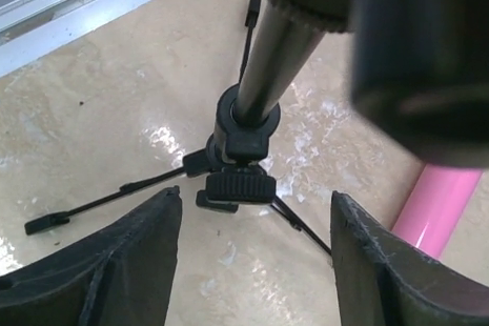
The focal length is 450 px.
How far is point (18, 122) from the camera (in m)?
0.27
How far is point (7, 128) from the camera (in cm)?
26.6
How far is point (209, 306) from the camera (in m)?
0.27
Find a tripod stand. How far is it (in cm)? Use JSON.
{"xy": [240, 184], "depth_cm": 20.2}
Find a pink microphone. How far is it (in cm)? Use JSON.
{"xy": [447, 184], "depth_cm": 28.0}
